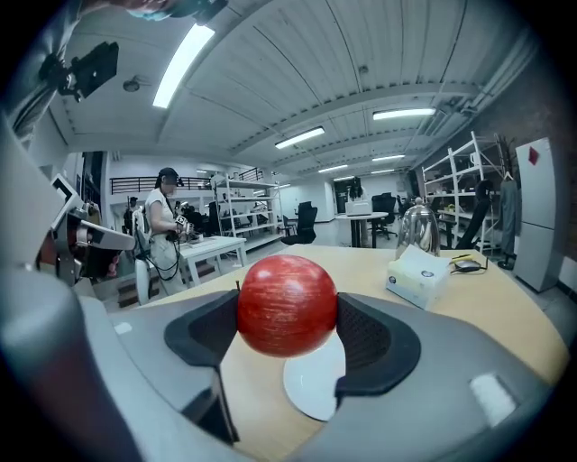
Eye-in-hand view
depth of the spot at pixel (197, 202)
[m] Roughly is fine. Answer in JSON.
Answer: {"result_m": 7.1}
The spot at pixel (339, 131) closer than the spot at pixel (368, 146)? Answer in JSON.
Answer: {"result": true}
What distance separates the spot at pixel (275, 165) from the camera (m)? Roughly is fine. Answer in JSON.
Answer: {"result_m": 4.8}
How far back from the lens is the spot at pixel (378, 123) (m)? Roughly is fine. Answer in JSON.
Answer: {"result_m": 2.4}
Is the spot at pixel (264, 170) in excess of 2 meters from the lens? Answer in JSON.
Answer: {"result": true}
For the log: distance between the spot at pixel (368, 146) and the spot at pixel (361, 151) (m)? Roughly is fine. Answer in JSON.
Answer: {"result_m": 0.4}
